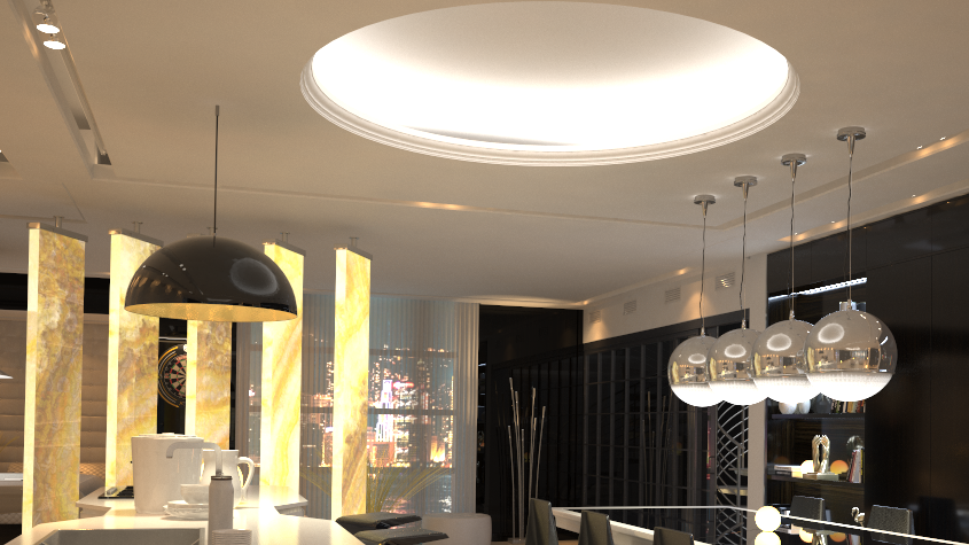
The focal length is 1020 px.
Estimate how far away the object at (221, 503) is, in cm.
310.0
